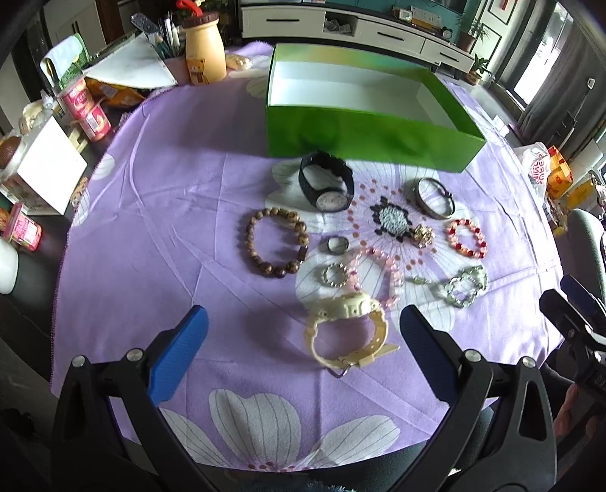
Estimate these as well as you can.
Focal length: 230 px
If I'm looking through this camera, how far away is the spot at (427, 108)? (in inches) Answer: Roughly 12.9 inches
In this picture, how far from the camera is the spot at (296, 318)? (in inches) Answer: Roughly 7.4 inches
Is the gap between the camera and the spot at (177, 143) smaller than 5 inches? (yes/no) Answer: No
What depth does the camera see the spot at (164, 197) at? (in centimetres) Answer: Roughly 22.3 centimetres
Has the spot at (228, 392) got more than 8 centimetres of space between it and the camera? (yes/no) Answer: Yes
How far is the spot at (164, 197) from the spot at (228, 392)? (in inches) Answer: Roughly 8.2 inches
